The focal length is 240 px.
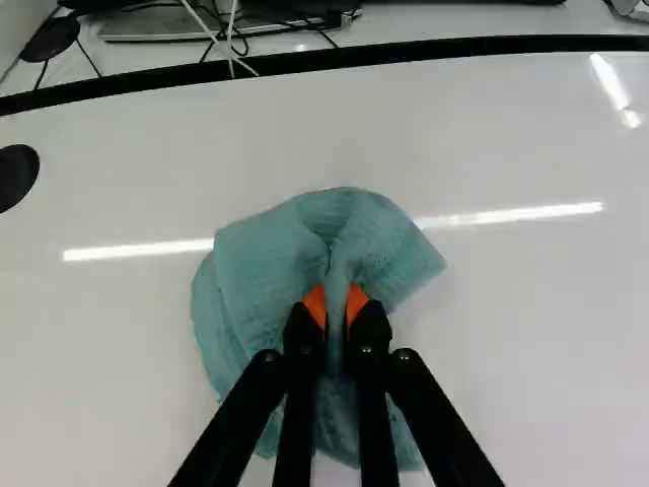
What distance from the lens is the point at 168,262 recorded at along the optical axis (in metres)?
0.217

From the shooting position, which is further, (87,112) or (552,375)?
(87,112)

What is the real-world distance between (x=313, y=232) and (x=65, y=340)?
0.228m

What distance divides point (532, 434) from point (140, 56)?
0.551 metres

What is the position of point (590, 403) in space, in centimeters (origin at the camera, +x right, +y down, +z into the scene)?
(20.1, 11.8, 18.0)

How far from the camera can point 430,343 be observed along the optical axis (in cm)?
19.6

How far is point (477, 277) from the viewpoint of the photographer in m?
0.212

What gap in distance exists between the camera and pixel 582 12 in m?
0.309

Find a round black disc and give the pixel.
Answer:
[16, 174]

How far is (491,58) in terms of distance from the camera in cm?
29.0

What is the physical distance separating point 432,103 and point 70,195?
393 mm

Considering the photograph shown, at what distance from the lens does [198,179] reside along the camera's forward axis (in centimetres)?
24.3

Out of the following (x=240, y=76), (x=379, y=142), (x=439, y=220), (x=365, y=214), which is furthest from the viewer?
(x=240, y=76)

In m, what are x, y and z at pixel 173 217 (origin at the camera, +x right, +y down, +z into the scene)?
(-0.152, -0.033, 0.231)

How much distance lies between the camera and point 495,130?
258 mm

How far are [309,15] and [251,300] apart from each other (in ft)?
1.142

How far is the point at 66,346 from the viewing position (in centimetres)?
19.5

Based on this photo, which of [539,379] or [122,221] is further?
[122,221]
